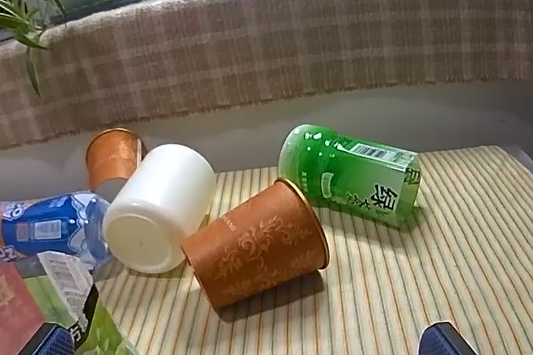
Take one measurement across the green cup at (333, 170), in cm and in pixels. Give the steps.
Actual size: about 12.4 cm
Opposite edges: (279, 155), (416, 193)
Size in the image = sqrt((416 - 279)^2 + (193 - 155)^2) = 142 px
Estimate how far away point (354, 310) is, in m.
0.27
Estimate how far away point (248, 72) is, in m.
0.45
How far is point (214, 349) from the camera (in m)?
0.26
